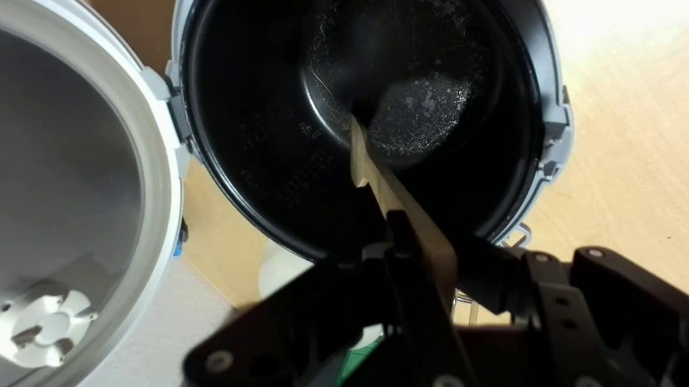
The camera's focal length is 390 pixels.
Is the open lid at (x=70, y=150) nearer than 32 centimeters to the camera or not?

Yes

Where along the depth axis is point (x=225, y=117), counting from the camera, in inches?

12.5 inches

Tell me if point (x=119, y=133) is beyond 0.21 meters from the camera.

Yes

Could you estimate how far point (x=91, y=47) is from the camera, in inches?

9.3 inches

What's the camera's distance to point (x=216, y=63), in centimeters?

28.5 centimeters

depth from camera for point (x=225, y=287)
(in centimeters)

80.5 centimeters

